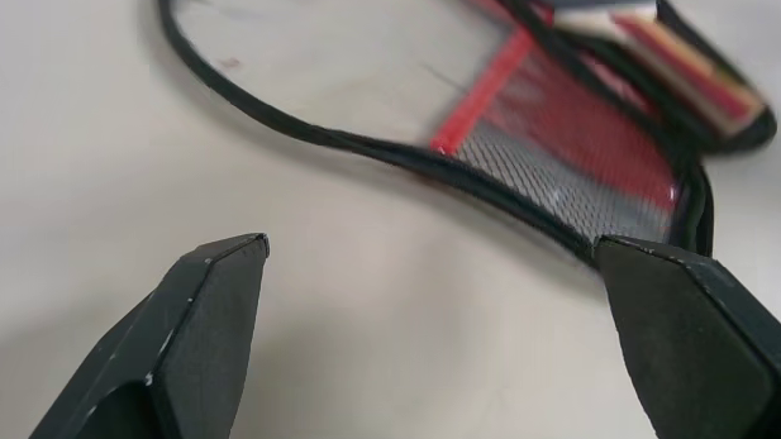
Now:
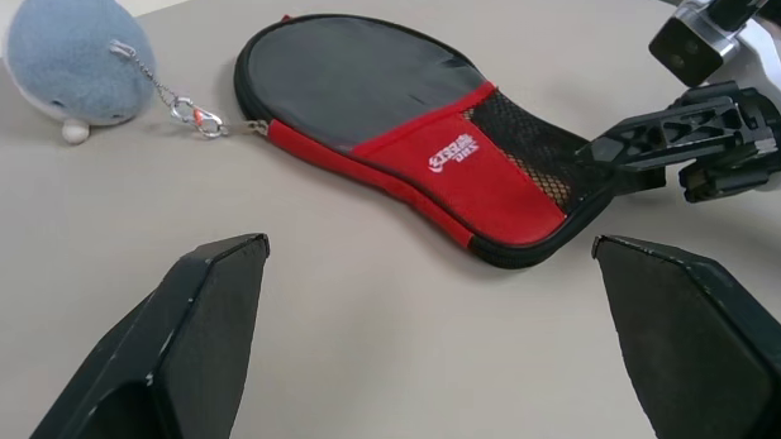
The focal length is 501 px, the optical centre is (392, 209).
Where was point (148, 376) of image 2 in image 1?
on the gripper
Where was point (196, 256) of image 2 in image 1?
on the gripper
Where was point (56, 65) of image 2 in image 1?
out of view
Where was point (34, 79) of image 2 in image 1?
out of view
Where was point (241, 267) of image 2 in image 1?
on the gripper
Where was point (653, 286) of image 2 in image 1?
on the gripper
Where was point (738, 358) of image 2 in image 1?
on the gripper
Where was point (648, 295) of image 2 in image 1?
on the gripper
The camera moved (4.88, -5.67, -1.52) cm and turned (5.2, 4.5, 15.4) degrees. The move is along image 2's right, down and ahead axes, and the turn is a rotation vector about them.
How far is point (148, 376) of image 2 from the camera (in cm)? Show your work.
Same point in image 1: it moves with the camera, so can't triangulate
Estimated depth ≈ 5.7 cm
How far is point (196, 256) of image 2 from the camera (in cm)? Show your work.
Same point in image 1: it moves with the camera, so can't triangulate
Estimated depth ≈ 8.0 cm
